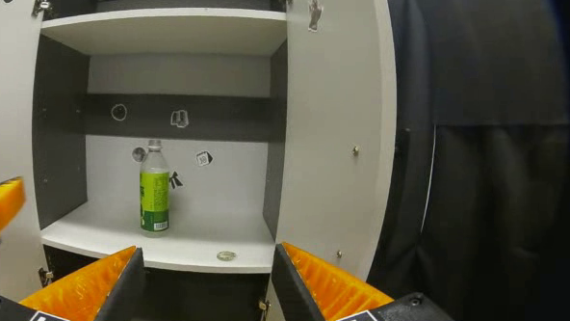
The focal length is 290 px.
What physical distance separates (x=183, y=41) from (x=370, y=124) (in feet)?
1.702

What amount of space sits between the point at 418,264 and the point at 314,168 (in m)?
1.175

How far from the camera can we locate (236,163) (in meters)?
0.750

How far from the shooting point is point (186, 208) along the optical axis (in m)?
0.741

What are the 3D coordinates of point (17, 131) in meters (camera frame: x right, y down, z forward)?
(-0.454, -0.055, 0.342)

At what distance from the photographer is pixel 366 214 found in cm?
22.3

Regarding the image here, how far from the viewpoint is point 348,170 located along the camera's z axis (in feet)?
0.870

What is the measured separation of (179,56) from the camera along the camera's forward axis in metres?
0.674

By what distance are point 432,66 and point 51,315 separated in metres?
1.447

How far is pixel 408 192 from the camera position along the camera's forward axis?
1.184 metres

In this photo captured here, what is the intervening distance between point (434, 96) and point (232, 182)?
1.017 m

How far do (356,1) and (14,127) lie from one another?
0.552 m

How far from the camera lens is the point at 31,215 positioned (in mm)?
379

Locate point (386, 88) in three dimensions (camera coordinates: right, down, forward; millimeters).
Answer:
(81, -59, 205)

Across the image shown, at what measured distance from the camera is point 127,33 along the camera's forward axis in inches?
18.72

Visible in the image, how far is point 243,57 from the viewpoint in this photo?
27.93 inches

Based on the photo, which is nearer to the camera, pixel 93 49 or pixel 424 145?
pixel 93 49

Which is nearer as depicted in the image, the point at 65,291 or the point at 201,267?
the point at 65,291

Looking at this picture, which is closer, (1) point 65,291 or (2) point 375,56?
(1) point 65,291

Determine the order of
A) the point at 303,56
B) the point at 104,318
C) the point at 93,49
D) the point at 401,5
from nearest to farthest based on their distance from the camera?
1. the point at 104,318
2. the point at 303,56
3. the point at 93,49
4. the point at 401,5

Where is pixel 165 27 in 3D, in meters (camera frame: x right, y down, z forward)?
(-0.213, -0.292, 0.469)

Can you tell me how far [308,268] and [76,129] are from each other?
702 millimetres

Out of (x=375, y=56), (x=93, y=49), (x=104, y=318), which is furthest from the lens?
(x=93, y=49)
